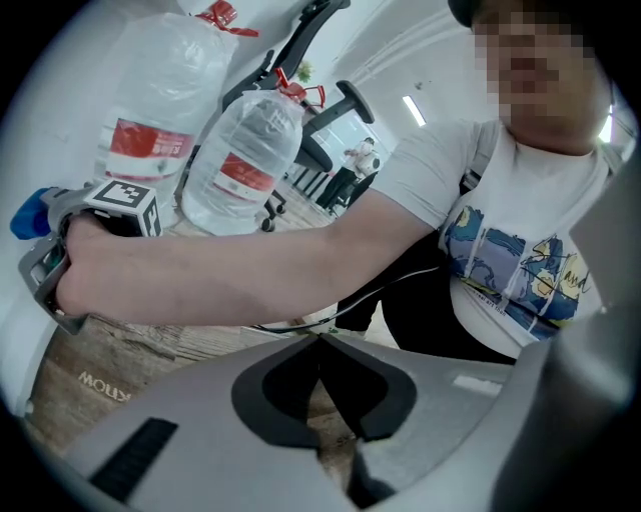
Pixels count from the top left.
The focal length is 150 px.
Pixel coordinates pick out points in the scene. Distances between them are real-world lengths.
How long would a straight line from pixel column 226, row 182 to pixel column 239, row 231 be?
roughly 18.8 centimeters
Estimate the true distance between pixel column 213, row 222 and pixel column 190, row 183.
roughly 14.2 centimeters
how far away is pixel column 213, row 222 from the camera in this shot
roughly 41.4 centimeters
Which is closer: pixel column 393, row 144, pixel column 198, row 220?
pixel column 198, row 220
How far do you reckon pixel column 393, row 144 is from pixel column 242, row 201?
roughly 482.9 centimeters
